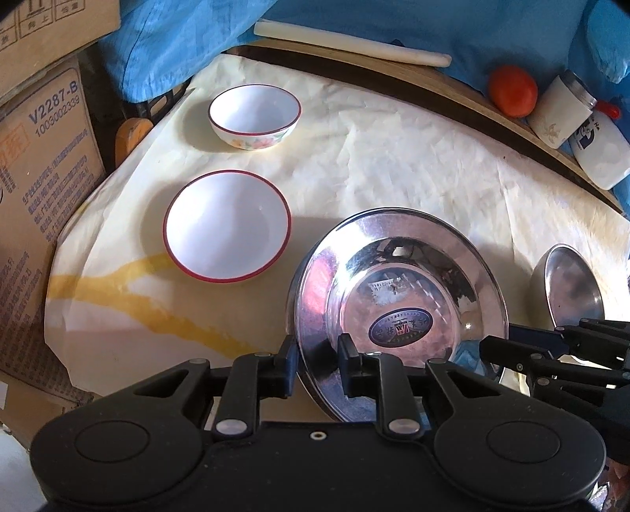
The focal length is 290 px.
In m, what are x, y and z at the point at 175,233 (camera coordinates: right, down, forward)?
(-0.096, -0.026, 0.181)

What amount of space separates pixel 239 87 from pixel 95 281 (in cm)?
23.0

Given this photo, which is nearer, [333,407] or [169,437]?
[169,437]

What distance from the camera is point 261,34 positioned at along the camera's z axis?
0.24 metres

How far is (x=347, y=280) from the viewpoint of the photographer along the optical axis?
18.1 cm

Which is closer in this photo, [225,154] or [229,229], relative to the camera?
[229,229]

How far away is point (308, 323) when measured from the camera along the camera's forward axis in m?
0.15

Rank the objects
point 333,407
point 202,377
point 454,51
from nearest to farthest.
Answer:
point 202,377
point 333,407
point 454,51

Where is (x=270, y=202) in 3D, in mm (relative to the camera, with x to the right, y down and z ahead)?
(-35, -51, 209)

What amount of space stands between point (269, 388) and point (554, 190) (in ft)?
1.52

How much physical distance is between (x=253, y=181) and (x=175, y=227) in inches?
2.63

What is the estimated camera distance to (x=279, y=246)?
0.19 metres

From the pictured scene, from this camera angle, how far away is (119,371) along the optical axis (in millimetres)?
148

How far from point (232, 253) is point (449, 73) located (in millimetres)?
335

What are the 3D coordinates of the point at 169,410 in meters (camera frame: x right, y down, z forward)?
(-0.037, 0.035, 0.061)

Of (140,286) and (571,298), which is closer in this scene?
(140,286)

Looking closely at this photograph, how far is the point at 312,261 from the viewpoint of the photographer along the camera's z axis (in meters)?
0.17

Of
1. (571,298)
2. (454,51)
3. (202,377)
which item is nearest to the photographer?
(202,377)

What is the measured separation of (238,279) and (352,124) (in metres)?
0.22

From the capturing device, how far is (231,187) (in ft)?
0.69

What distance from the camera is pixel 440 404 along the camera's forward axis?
7.3 cm

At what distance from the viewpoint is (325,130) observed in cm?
28.3

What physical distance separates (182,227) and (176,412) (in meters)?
0.16
